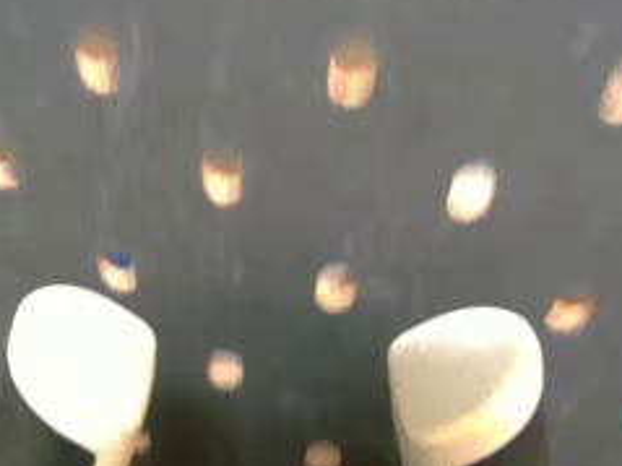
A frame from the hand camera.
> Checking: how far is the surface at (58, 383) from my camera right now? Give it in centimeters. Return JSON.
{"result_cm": 7.8}
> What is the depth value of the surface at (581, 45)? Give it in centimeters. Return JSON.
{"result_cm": 8.6}
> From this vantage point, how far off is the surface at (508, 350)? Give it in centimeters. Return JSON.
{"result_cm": 8.2}
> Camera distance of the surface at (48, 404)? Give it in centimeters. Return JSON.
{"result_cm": 7.7}
